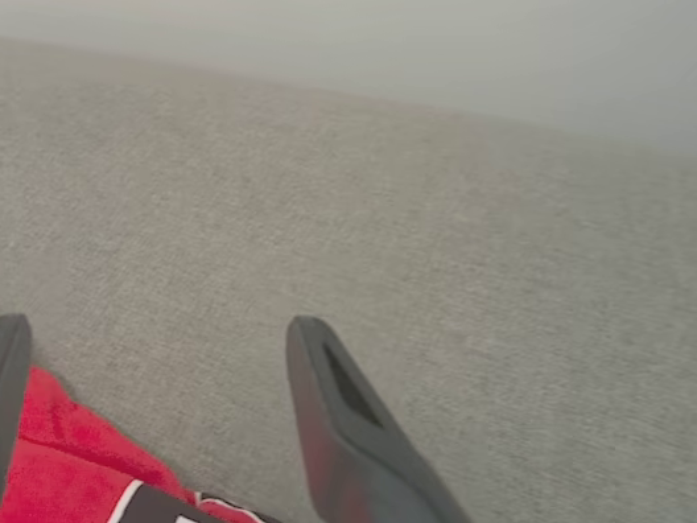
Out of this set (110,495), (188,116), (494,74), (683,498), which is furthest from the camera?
(494,74)

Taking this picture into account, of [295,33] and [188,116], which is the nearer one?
[188,116]

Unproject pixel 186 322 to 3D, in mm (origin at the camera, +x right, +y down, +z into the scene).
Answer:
(-72, 29, 298)

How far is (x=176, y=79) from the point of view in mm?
445

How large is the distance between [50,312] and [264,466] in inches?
4.97

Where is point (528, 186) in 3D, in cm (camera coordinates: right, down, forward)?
(8.8, -3.9, 37.4)

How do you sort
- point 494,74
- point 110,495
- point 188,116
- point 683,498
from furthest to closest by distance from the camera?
point 494,74
point 188,116
point 683,498
point 110,495

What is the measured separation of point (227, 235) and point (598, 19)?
34.5cm

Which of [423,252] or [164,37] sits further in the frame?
[164,37]

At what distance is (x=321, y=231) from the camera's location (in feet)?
1.114

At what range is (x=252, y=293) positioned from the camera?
311mm

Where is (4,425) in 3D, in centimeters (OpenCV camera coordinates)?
(-4.6, 2.3, 8.2)

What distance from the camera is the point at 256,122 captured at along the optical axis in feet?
1.347

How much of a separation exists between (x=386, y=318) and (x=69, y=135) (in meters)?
0.230

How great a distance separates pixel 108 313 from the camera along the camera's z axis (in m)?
0.298

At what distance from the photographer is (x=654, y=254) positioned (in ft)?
1.138

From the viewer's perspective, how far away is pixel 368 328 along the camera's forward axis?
0.993ft

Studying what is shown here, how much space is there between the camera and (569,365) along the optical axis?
30.0 centimetres

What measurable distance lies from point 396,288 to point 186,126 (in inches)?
6.89

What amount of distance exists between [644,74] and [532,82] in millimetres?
74

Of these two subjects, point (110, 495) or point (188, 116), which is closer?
point (110, 495)

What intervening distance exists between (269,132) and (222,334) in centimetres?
15.4

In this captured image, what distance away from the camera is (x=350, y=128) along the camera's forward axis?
0.412 m
